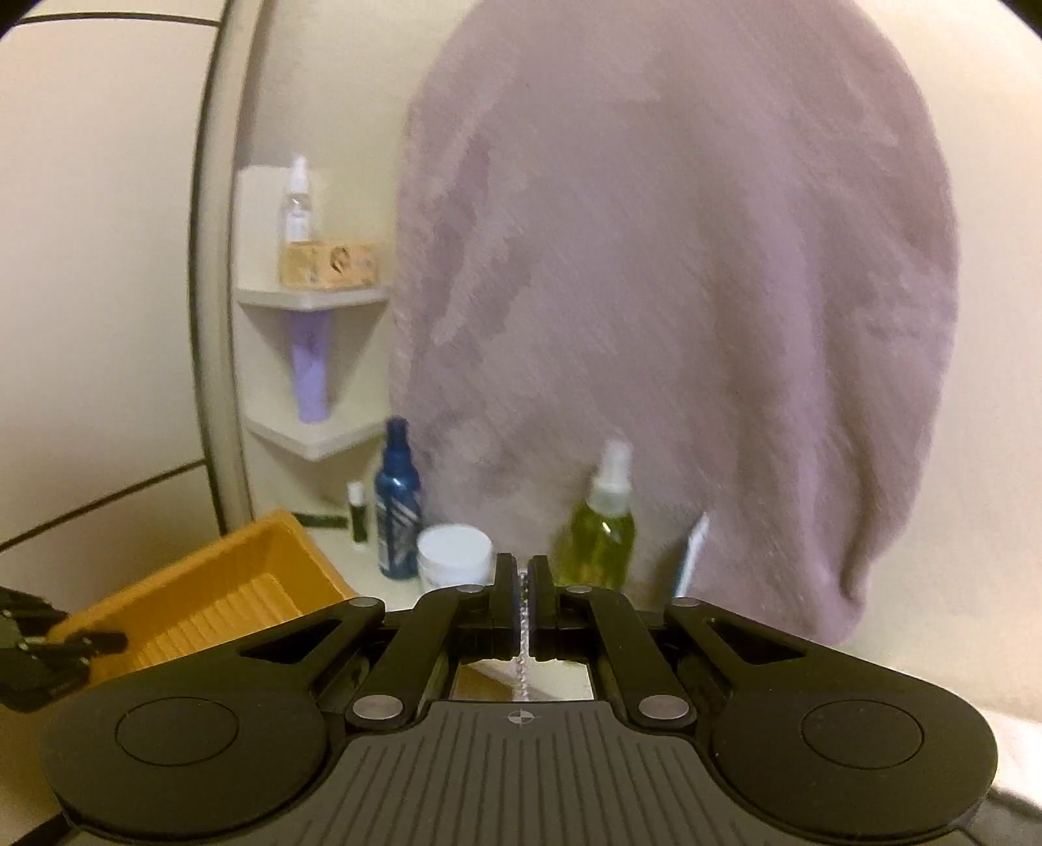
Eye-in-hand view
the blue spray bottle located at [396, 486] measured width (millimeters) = 39
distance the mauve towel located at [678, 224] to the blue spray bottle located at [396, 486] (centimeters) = 30
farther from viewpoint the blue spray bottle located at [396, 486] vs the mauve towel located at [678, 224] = blue spray bottle
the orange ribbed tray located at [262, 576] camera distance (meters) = 0.43
